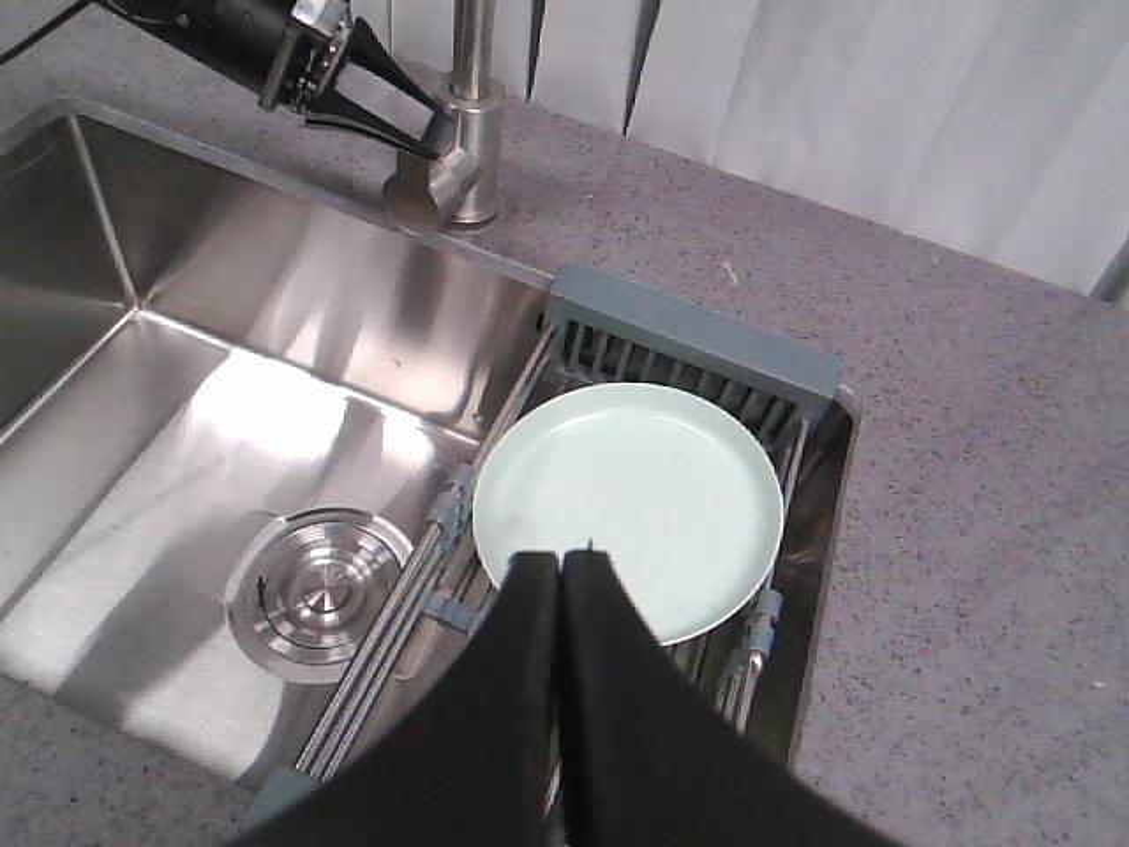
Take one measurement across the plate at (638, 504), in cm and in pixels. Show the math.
Real span ≈ 17.8 cm
Edge pixels: (491, 453), (776, 553)
Span in the image = √((776 - 491)² + (553 - 453)²) = 302 px
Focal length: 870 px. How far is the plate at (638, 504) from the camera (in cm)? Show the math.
Depth = focal length × real span / span in the image = 870 × 17.8 / 302 = 51.3 cm
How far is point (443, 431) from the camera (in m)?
0.723
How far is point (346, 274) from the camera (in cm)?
64.0
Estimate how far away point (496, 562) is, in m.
0.500
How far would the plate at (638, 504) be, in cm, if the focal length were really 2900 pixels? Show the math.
Depth = focal length × real span / span in the image = 2900 × 17.8 / 302 = 170.9 cm
